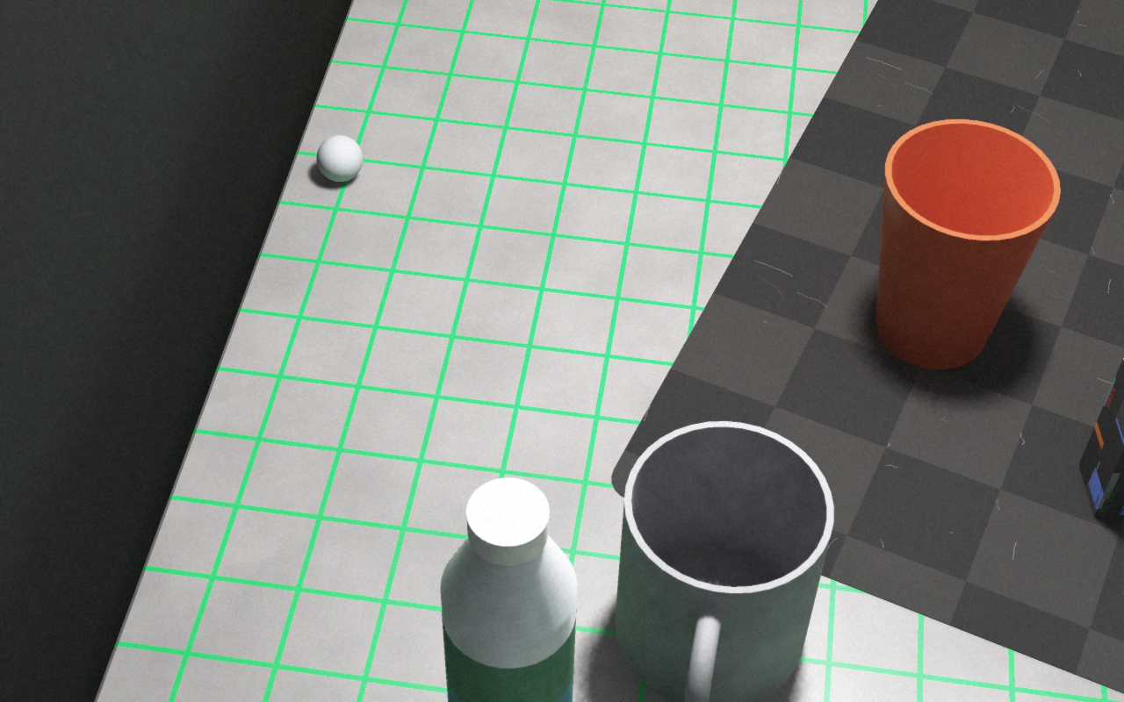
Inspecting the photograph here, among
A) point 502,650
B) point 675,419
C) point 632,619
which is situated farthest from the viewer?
point 675,419

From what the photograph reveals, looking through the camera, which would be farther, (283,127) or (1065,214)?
(283,127)

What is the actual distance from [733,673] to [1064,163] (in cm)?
41.5

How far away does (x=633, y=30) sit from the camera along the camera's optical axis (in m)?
1.057

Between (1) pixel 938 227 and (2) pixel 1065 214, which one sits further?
(2) pixel 1065 214

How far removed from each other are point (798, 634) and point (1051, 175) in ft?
0.853

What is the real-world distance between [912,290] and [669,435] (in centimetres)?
17.9

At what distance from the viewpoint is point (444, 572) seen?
65.8cm

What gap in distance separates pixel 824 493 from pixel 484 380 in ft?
0.734

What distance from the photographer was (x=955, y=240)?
0.795 metres

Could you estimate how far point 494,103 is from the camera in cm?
101.1

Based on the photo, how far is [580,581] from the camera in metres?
0.796

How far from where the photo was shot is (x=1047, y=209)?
81.6 centimetres

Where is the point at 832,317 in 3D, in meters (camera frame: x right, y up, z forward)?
(0.144, 0.018, 0.905)

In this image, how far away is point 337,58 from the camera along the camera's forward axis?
1.035m

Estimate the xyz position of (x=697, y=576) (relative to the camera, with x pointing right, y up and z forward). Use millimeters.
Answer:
(63, -105, 794)

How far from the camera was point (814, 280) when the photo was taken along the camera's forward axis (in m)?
0.922
